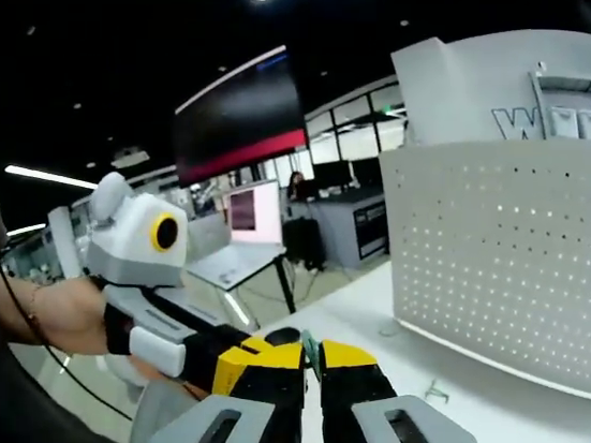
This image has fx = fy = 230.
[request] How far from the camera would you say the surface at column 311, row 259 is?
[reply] 2.738m.
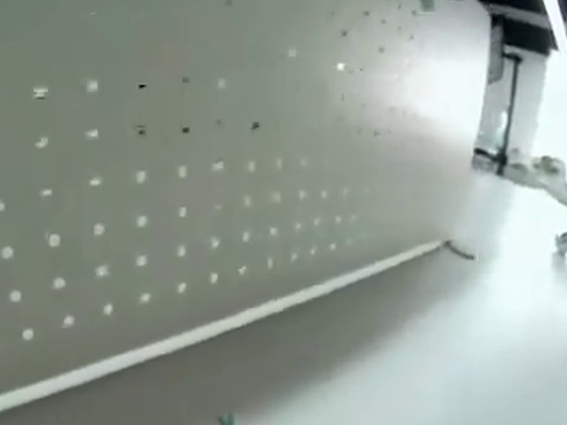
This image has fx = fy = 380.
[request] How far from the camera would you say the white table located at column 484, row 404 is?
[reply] 0.230m.
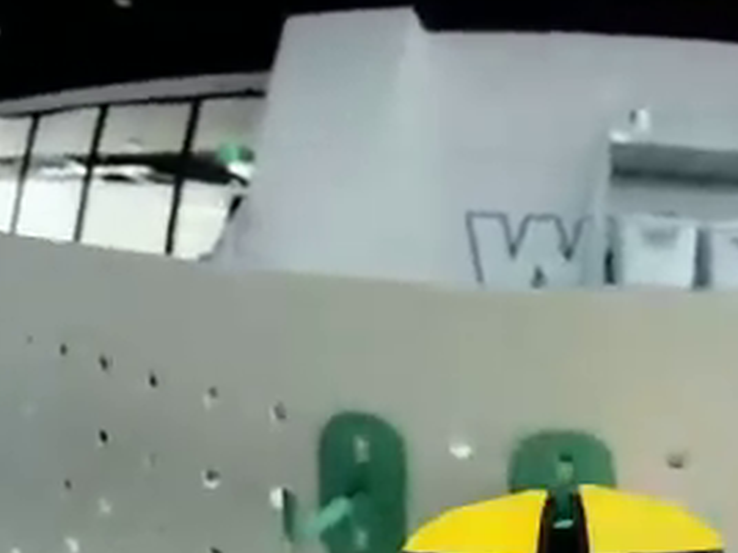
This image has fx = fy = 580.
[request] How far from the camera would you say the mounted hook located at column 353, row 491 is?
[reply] 0.147m.
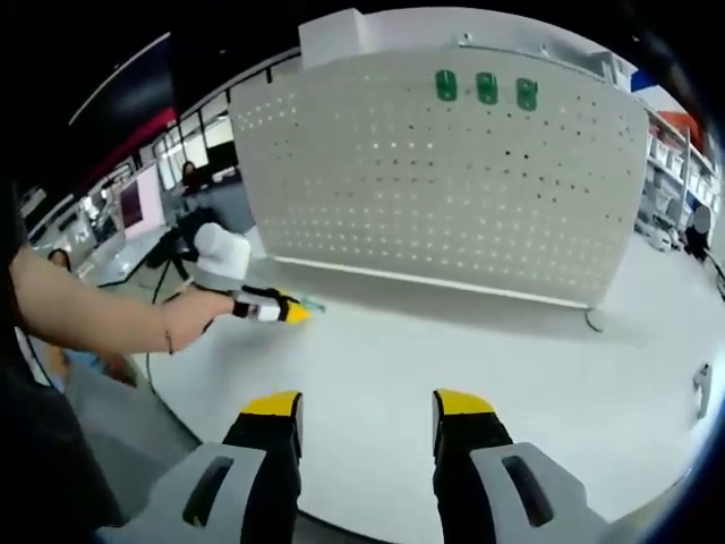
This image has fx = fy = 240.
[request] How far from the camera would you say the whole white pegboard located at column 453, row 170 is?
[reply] 0.279m.
